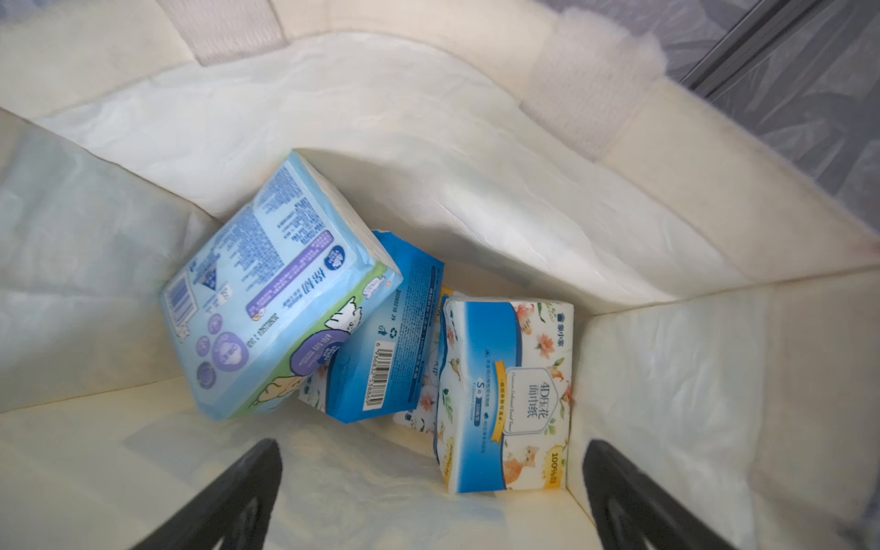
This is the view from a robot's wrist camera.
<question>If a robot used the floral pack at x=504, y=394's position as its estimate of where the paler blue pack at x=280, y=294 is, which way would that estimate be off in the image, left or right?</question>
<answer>right</answer>
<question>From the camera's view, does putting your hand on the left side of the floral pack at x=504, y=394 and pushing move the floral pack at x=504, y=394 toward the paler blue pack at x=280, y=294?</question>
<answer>no</answer>
